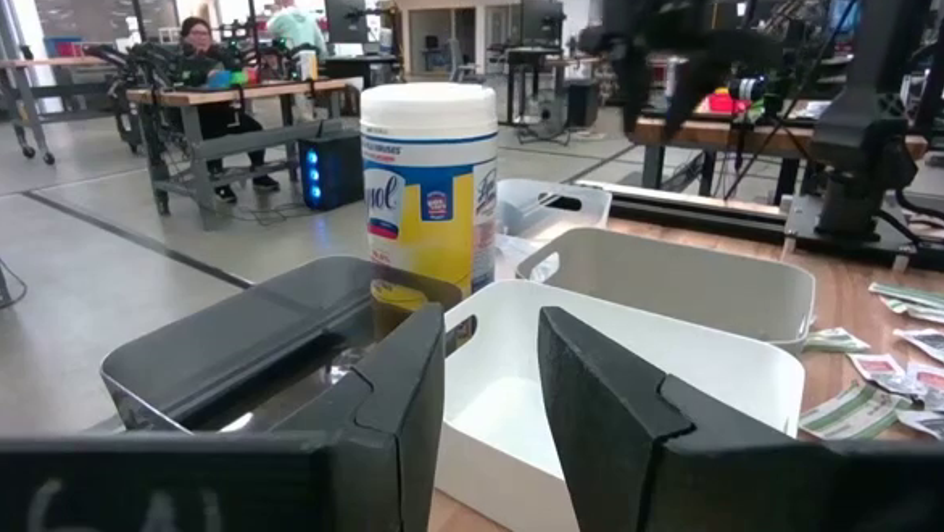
> In the image from the wrist camera, what shift lines the gripper up on the green strip seen at (864, 395)? Report lengths in cm.
Needs 28.9 cm right and 17.4 cm down to point at the green strip seen at (864, 395).
> In the image from the wrist camera, what shift lines the gripper up on the white tray seen at (500, 473)? Report lengths in cm.
Needs 1.4 cm right and 14.2 cm down to point at the white tray seen at (500, 473).
> Camera distance of the white tray seen at (500, 473)? Report lengths in cm.
The camera is 26.3 cm from the white tray seen at (500, 473).
